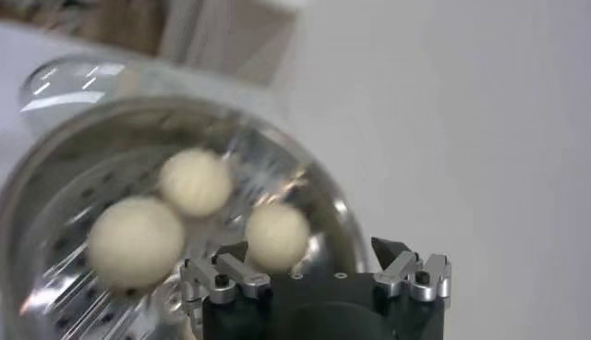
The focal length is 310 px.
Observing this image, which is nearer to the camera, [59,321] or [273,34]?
[59,321]

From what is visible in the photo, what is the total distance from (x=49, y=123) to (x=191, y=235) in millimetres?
362

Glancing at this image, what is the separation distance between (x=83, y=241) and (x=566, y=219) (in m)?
0.511

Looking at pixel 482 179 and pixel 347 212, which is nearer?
pixel 347 212

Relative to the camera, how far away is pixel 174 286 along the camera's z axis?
0.271m

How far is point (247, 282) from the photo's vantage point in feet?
0.478

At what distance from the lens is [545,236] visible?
36.9 cm

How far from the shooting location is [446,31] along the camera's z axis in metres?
0.479

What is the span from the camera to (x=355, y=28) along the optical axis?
630 millimetres

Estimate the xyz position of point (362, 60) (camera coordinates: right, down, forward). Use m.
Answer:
(0.131, -0.233, 0.615)

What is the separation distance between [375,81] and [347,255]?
39.0cm

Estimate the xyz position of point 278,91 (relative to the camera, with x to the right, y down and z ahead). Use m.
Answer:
(-0.055, -0.237, 0.862)

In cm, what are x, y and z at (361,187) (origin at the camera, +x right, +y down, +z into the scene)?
(12.8, 2.3, 61.2)

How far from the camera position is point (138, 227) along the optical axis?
242 mm

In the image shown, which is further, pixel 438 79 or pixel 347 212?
pixel 438 79

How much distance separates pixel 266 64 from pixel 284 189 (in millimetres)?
644

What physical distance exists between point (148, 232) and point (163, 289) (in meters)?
0.059

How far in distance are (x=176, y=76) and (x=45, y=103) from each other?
0.900 feet

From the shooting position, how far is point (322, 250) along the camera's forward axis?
0.343m

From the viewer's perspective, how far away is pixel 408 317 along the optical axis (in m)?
0.136

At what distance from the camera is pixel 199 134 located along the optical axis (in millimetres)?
368

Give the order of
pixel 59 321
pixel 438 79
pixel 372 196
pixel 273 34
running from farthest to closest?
1. pixel 273 34
2. pixel 372 196
3. pixel 438 79
4. pixel 59 321

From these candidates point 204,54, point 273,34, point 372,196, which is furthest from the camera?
point 204,54
